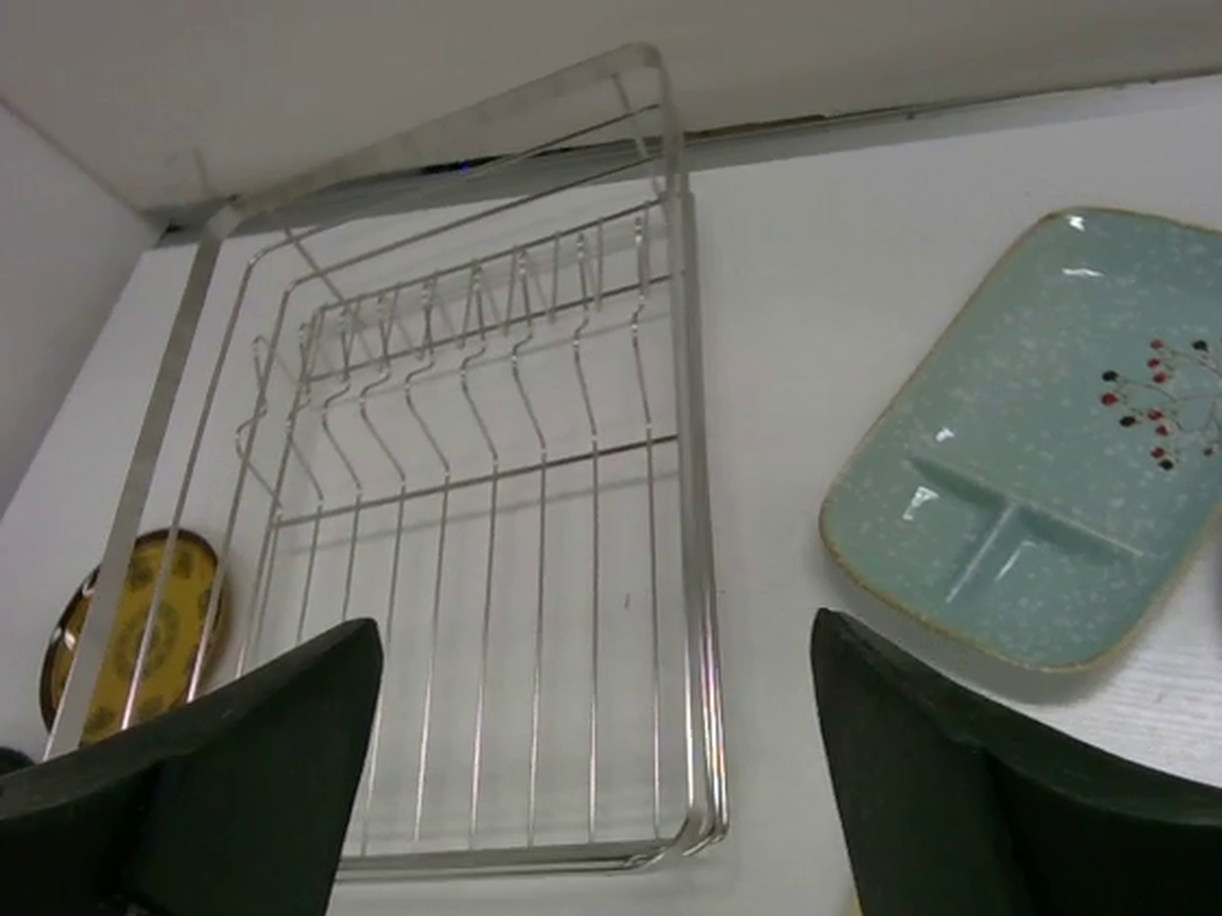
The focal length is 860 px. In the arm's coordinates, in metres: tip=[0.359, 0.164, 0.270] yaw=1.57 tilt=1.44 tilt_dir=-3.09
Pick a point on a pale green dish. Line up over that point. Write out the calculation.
Pale green dish: pixel (1038, 482)
Going straight down, the gripper lands at: (848, 869)
Gap right in the picture ≈ 0.105 m
Gap up in the picture ≈ 0.144 m
Picture right, in the arm's axes = (cos(yaw), sin(yaw)) = (cos(1.57), sin(1.57)) = (0.001, 1.000)
Picture up, in the arm's axes = (-sin(yaw), cos(yaw)) = (-1.000, 0.001)
Move = gap right · picture right + gap up · picture up = 0.105 · (0.001, 1.000) + 0.144 · (-1.000, 0.001) = (-0.144, 0.105) m
New position = tip + move = (0.359, 0.164) + (-0.144, 0.105) = (0.215, 0.269) m
Distance to move = √((-0.144)² + 0.105²) = 0.178 m
Lined up before moving (within 0.02 m)? 0.178 ≥ 0.02, so no
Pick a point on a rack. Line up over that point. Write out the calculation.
Rack: pixel (450, 450)
Going straight down, the gripper lands at: (848, 869)
Gap right in the picture ≈ -0.202 m
Gap up in the picture ≈ 0.253 m
Picture right, in the arm's axes = (cos(yaw), sin(yaw)) = (cos(1.57), sin(1.57)) = (0.001, 1.000)
Picture up, in the arm's axes = (-sin(yaw), cos(yaw)) = (-1.000, 0.001)
Move = gap right · picture right + gap up · picture up = -0.202 · (0.001, 1.000) + 0.253 · (-1.000, 0.001) = (-0.253, -0.202) m
New position = tip + move = (0.359, 0.164) + (-0.253, -0.202) = (0.106, -0.038) m
Distance to move = √((-0.253)² + (-0.202)²) = 0.324 m
Lined up before moving (within 0.02 m)? 0.324 ≥ 0.02, so no
